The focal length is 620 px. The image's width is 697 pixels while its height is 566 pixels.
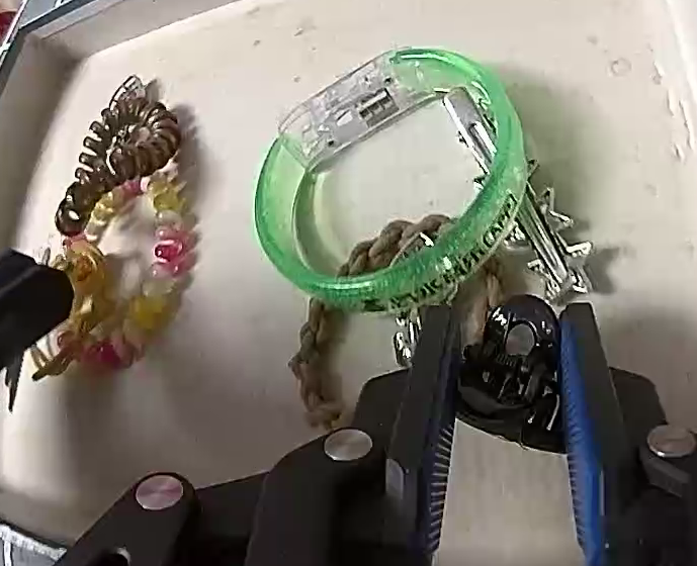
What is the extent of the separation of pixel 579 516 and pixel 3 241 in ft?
0.868

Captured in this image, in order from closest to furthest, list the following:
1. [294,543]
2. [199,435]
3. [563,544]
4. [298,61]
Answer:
[294,543], [563,544], [199,435], [298,61]

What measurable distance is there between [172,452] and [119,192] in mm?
95

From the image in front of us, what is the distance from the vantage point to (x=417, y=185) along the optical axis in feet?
0.556

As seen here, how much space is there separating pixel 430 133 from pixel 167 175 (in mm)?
96

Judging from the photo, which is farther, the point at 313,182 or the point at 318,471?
the point at 313,182

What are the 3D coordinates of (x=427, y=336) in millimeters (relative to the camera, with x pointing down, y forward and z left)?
(10, 112, -14)

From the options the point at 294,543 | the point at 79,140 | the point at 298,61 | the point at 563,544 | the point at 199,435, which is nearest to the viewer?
the point at 294,543

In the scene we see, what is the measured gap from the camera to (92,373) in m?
0.203

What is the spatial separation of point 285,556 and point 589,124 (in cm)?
13.4

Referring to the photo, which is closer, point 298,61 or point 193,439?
point 193,439

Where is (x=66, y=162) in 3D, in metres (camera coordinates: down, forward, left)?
(-0.046, 0.253, 0.127)

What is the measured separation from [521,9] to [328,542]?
166mm

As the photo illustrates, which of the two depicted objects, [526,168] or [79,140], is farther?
[79,140]

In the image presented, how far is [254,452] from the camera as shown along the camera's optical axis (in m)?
0.167

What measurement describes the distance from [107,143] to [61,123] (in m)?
0.077

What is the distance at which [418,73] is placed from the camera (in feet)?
0.552

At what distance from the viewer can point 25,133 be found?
270 millimetres

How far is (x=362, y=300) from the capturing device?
5.80 inches

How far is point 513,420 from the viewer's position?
0.124 m

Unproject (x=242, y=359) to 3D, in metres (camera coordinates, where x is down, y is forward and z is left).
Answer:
(0.022, 0.177, 0.031)

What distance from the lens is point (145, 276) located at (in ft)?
0.665

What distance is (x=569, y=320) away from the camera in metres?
0.112
